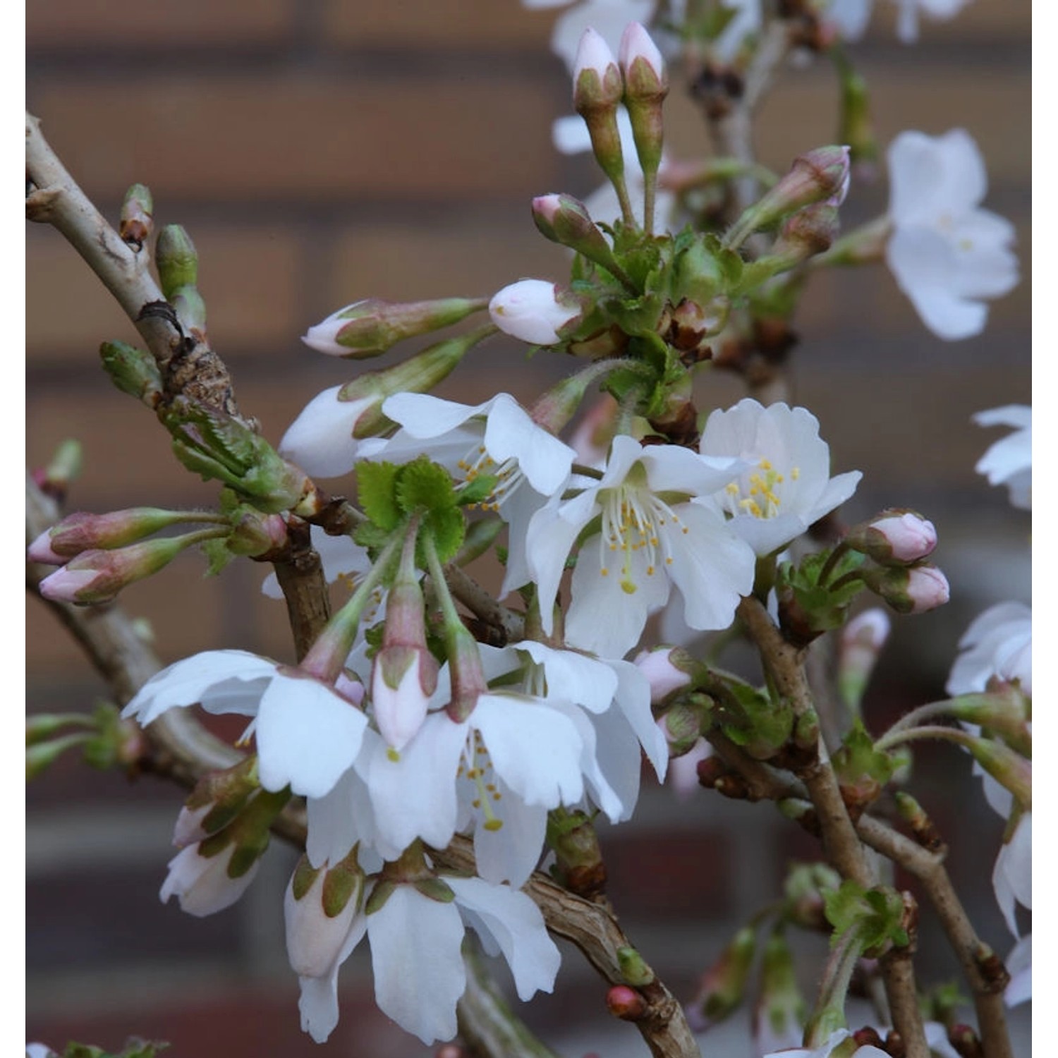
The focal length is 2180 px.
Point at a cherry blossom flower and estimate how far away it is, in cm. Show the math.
Position in the image: (444, 966)
Endpoints: (300, 1002), (543, 920)
Apparent size = √((543 − 300)² + (1002 − 920)²) = 256 px
Real size ≈ 2.7 cm
Distance from the camera = focal length × real size / apparent size = 2180 × 2.7 / 256 = 23.0 cm
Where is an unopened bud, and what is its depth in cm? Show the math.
Position in the image: (601, 109)
Endpoints: (588, 29), (626, 219)
Apparent size = √((626 − 588)² + (219 − 29)²) = 194 px
Real size ≈ 2.3 cm
Distance from the camera = focal length × real size / apparent size = 2180 × 2.3 / 194 = 25.8 cm
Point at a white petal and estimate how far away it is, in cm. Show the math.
Position in the image: (418, 962)
Endpoints: (405, 886), (429, 1044)
Apparent size = √((429 − 405)² + (1044 − 886)²) = 160 px
Real size ≈ 1.7 cm
Distance from the camera = focal length × real size / apparent size = 2180 × 1.7 / 160 = 23.2 cm
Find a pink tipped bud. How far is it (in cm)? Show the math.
Position in the image: (384, 325)
Endpoints: (304, 342), (484, 302)
Apparent size = √((484 − 304)² + (342 − 302)²) = 184 px
Real size ≈ 2.1 cm
Distance from the camera = focal length × real size / apparent size = 2180 × 2.1 / 184 = 24.9 cm
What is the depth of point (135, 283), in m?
0.24
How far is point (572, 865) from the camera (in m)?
0.25
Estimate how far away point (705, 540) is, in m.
0.24
